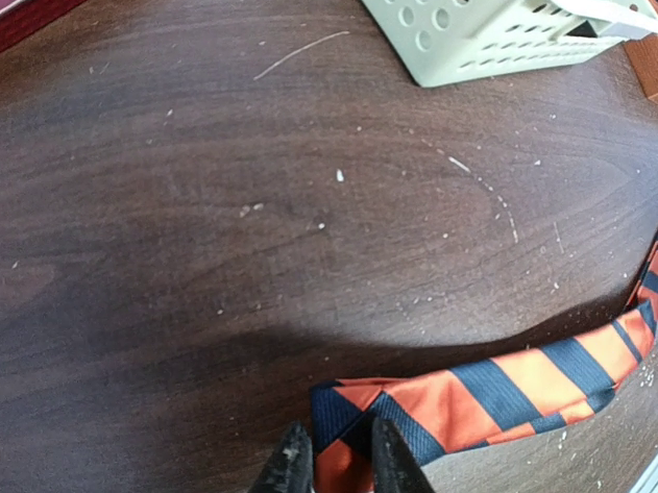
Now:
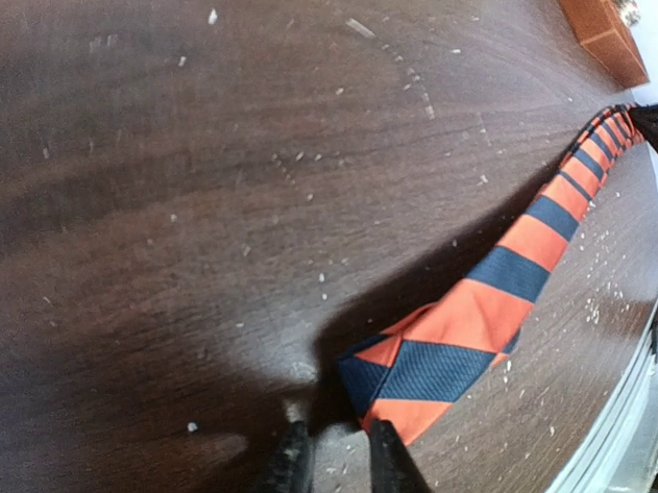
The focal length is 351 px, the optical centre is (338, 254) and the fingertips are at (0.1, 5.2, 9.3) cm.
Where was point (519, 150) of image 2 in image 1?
[589, 247]
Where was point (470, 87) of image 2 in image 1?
[549, 198]
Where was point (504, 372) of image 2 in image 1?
[559, 441]
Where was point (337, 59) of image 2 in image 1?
[441, 205]
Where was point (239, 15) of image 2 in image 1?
[360, 174]
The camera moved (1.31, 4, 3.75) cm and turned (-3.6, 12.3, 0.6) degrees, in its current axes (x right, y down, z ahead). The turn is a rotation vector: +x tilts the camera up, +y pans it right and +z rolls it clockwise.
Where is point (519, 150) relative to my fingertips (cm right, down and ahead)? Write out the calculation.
Same point in image 1: (589, 247)
Lens distortion: too large to triangulate
Depth: about 17.3 cm
Right of the camera: about 10.2 cm
Down from the camera: about -5.8 cm
From the fingertips = (right, down, depth) - fingertips = (10.2, -5.8, 17.3) - (0.1, 5.2, 9.3) = (10.1, -11.0, 8.0) cm
Between the fingers? no
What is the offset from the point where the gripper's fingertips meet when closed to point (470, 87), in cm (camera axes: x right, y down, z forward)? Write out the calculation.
Same point in image 1: (549, 198)
Lens distortion: too large to triangulate
Depth: about 15.5 cm
Right of the camera: about 6.7 cm
Down from the camera: about -8.5 cm
From the fingertips = (right, down, depth) - fingertips = (6.7, -8.5, 15.5) - (0.1, 5.2, 9.3) = (6.6, -13.7, 6.2) cm
Between the fingers? no
